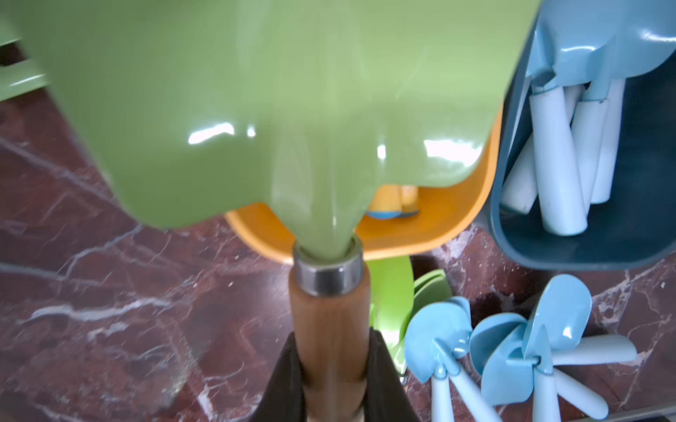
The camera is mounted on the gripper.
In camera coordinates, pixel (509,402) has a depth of 24.6 cm.
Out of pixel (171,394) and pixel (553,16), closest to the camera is pixel (553,16).
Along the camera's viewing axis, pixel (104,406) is 23.5 cm out.
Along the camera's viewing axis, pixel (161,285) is 21.1 cm out.
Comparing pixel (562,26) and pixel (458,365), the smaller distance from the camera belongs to pixel (562,26).
